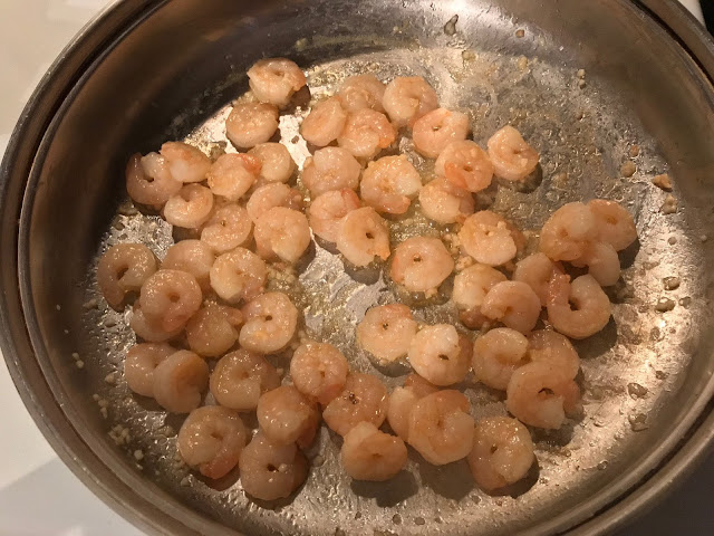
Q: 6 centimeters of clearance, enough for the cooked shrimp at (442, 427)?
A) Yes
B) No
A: A) Yes
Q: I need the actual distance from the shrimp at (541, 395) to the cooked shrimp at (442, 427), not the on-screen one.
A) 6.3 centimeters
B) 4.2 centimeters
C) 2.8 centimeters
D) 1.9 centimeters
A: B) 4.2 centimeters
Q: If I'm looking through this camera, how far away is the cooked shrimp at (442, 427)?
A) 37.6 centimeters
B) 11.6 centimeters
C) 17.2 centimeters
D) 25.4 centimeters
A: A) 37.6 centimeters
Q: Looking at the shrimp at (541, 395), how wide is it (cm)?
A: 2.9 centimeters.
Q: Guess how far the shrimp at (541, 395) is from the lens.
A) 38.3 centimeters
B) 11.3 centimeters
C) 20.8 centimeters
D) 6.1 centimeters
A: A) 38.3 centimeters
